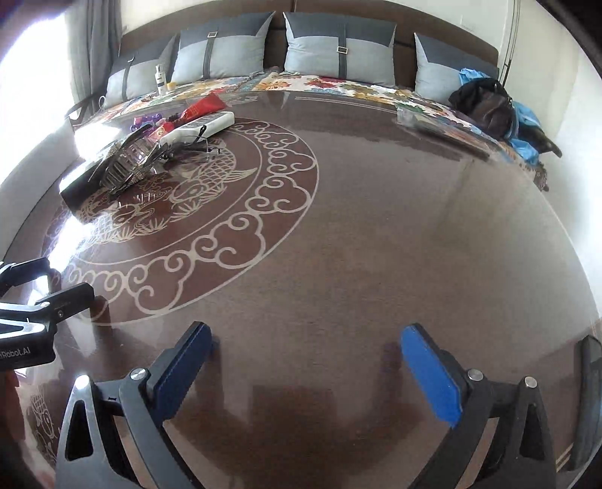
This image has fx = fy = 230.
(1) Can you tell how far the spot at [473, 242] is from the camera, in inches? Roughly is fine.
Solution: Its depth is about 7 in.
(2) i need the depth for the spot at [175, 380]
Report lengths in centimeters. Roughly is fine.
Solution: 7 cm from the camera.
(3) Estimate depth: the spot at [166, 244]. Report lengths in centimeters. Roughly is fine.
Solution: About 15 cm.
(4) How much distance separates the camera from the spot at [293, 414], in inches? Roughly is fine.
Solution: That's 4 in.
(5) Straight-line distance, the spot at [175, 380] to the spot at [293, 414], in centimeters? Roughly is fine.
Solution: Looks like 6 cm.
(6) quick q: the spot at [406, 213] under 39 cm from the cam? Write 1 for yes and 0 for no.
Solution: 1
